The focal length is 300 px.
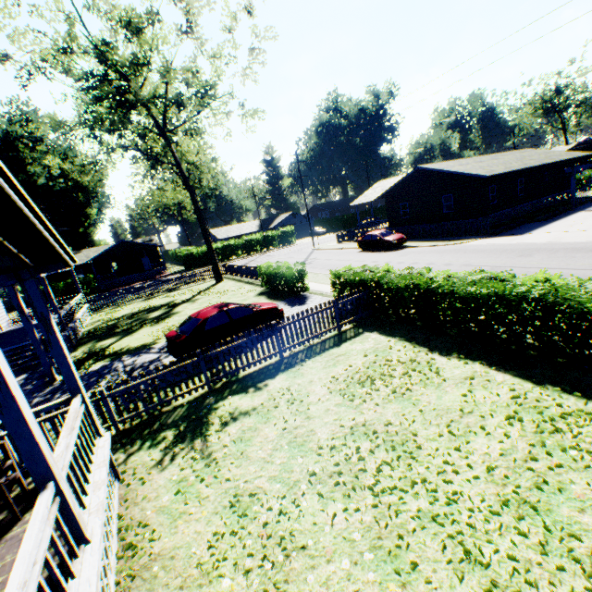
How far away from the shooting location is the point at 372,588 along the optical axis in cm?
355

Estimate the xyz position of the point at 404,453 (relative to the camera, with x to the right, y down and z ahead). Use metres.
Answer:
(1.95, 2.83, 5.31)

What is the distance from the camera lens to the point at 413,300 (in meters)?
9.92

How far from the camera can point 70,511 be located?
3.55 metres

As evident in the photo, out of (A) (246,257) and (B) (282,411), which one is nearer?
(B) (282,411)

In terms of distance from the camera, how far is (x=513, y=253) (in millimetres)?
16531

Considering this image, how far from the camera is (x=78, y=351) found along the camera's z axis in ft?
52.3

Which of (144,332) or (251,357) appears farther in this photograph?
(144,332)

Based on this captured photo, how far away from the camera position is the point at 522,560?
3.52 metres

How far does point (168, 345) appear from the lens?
1140 cm

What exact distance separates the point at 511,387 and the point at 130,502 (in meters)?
8.01

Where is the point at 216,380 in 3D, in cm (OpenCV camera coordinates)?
(-252, 270, 945)

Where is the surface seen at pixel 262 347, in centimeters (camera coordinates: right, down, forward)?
(-111, 168, 971)

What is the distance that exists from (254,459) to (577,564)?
477cm

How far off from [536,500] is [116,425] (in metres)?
8.86

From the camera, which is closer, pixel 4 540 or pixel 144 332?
pixel 4 540

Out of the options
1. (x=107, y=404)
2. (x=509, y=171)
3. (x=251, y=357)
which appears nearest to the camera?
(x=107, y=404)

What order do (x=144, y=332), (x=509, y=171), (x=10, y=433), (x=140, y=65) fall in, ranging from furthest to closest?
(x=509, y=171)
(x=140, y=65)
(x=144, y=332)
(x=10, y=433)

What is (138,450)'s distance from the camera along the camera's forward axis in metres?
6.95

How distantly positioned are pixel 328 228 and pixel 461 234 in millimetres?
46619

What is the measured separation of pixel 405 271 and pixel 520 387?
5203 mm

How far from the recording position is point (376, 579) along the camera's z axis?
3.63 meters

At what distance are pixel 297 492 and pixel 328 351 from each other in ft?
16.9
